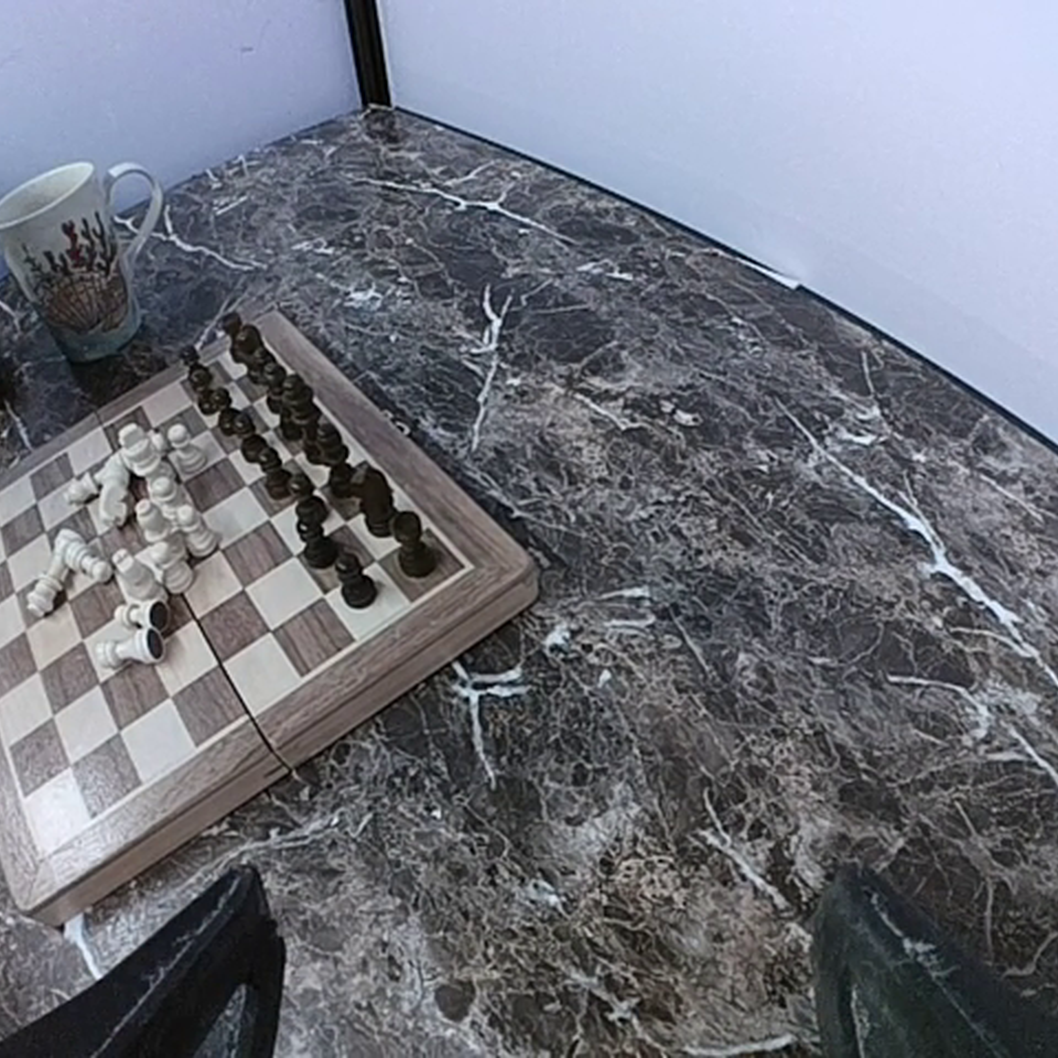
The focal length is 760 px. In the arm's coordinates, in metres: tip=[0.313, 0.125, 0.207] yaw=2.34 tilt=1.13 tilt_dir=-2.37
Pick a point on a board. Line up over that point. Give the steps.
Board: at (455, 618)
Going straight down, the gripper lands at: (558, 1004)
Error right in the picture ≈ -0.043 m
Error up in the picture ≈ 0.160 m
Picture right, in the arm's axes = (cos(yaw), sin(yaw)) = (cos(2.34), sin(2.34)) = (-0.696, 0.718)
Picture up, in the arm's axes = (-sin(yaw), cos(yaw)) = (-0.718, -0.696)
Move = error right × picture right + error up × picture up = -0.043 × (-0.696, 0.718) + 0.160 × (-0.718, -0.696) = (-0.085, -0.142) m
Target = tip + move = (0.313, 0.125) + (-0.085, -0.142) = (0.228, -0.017) m
Distance to move = √((-0.085)² + (-0.142)²) = 0.165 m
Already lined up (within 0.02 m)? 0.165 ≥ 0.02, so no
